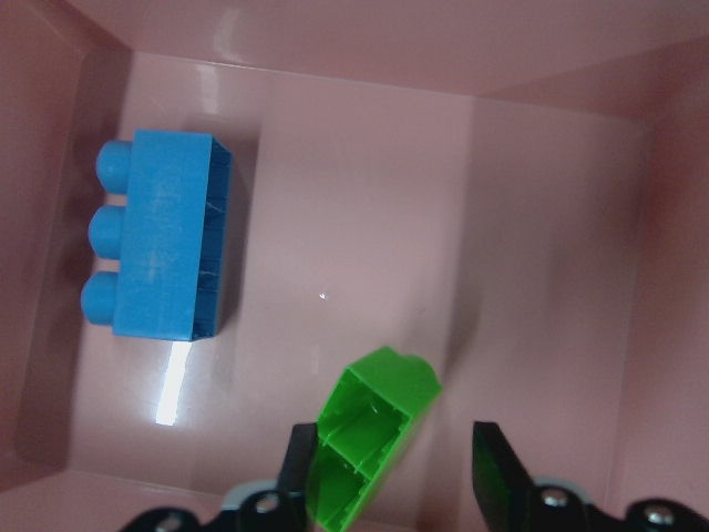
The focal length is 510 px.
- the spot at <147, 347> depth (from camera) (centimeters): 26.3
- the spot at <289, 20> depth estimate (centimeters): 22.5
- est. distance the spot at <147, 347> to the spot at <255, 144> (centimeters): 11.9
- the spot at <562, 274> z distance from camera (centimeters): 26.0
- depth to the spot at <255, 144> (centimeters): 26.9
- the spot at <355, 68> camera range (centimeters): 25.6
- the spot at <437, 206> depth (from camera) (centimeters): 26.4
